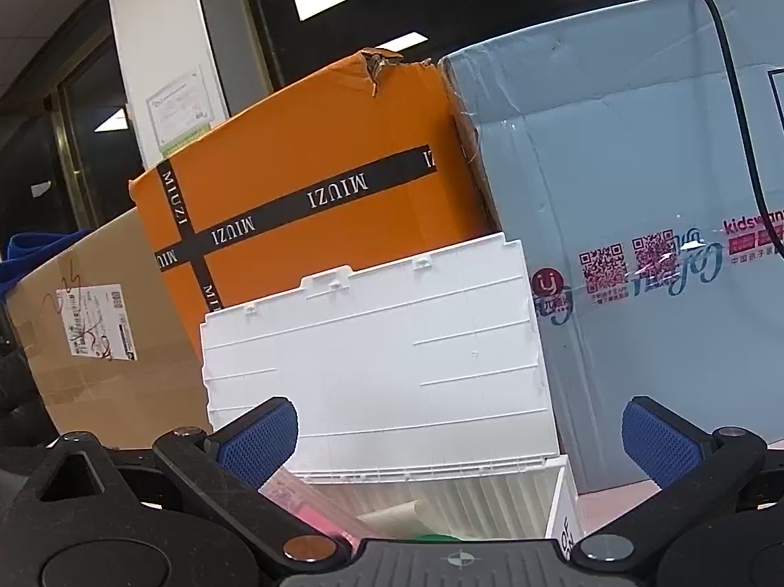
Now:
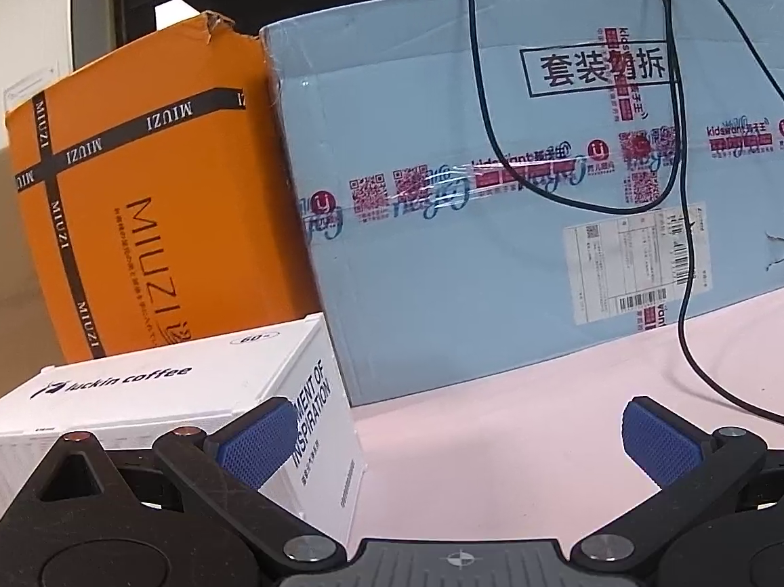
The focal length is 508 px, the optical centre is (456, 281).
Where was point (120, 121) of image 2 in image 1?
[275, 196]
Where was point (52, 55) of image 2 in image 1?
[192, 58]
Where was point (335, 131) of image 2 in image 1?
[556, 190]
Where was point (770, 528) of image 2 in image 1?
on the gripper
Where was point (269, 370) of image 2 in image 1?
out of view
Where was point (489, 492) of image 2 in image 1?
out of view
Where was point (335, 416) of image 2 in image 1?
hidden
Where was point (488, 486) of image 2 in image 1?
out of view
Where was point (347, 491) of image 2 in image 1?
out of view
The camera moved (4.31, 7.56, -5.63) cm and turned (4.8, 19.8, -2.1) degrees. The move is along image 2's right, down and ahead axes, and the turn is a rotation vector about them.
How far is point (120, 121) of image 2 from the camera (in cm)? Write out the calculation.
Match in image 1: (275, 196)
Lens distortion: too large to triangulate
Depth ≈ 27.1 cm
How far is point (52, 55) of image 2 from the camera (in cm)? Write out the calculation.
Match in image 1: (192, 58)
Lens distortion: too large to triangulate
Depth ≈ 130.1 cm
